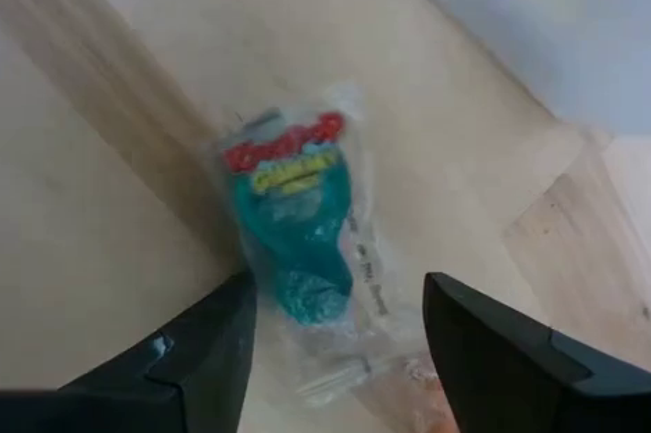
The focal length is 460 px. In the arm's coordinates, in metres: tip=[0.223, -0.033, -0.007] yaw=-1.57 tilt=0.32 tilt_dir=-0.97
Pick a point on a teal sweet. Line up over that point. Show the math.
Teal sweet: at (297, 238)
Going straight down, the gripper lands at: (352, 297)
Gap right in the image ~ -0.014 m
Gap up in the image ~ 0.016 m
Image right, in the arm's axes = (cos(yaw), sin(yaw)) = (cos(-1.57), sin(-1.57)) = (0.001, -1.000)
Image up, in the arm's axes = (-sin(yaw), cos(yaw)) = (1.000, 0.001)
Move = gap right * image right + gap up * image up = -0.014 * (0.001, -1.000) + 0.016 * (1.000, 0.001) = (0.016, 0.014) m
Goal = tip + move = (0.223, -0.033) + (0.016, 0.014) = (0.239, -0.019) m
Distance to move = sqrt(0.016**2 + 0.014**2) = 0.021 m
Lined up to begin with (within 0.02 m)? 0.021 >= 0.02, so no
